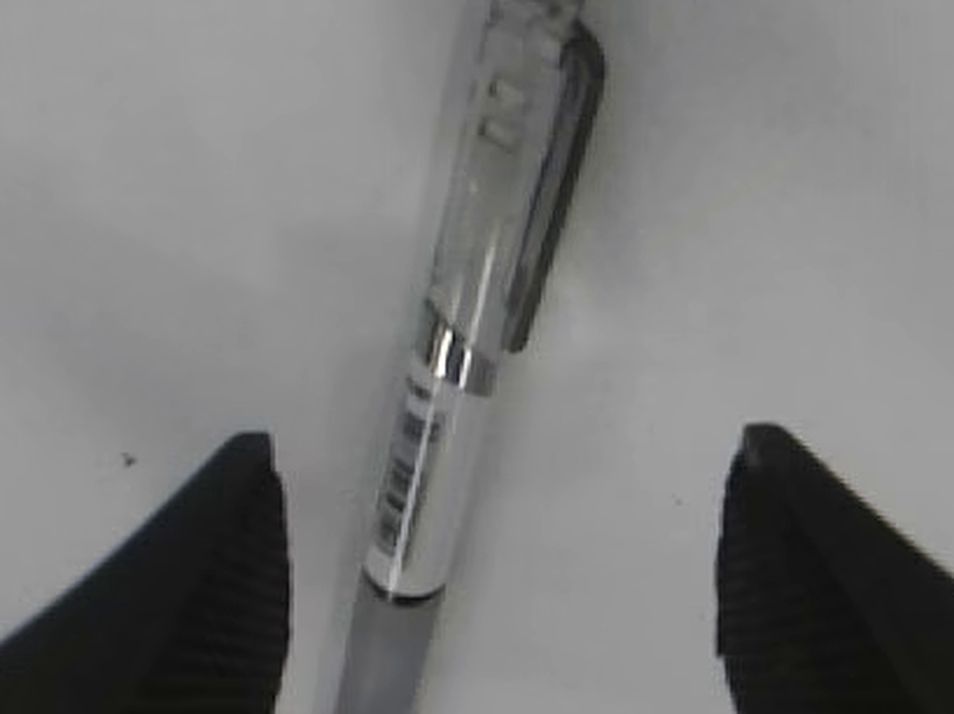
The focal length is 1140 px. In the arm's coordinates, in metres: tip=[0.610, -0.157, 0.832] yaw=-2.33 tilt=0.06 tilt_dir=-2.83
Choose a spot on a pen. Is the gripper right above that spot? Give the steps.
Pen: at (537, 66)
Spot straight below the gripper: (481, 326)
Offset right in the image ~ 0.007 m
Offset up in the image ~ 0.034 m
Image right, in the arm's axes = (cos(yaw), sin(yaw)) = (cos(-2.33), sin(-2.33)) = (-0.688, -0.725)
Image up, in the arm's axes = (-sin(yaw), cos(yaw)) = (0.725, -0.688)
Move = offset right * image right + offset up * image up = 0.007 * (-0.688, -0.725) + 0.034 * (0.725, -0.688) = (0.020, -0.028) m
New position = tip + move = (0.610, -0.157) + (0.020, -0.028) = (0.630, -0.185) m
Length of the move = sqrt(0.020**2 + (-0.028)**2) = 0.034 m
Lined up (within 0.02 m)? 0.034 >= 0.02, so no
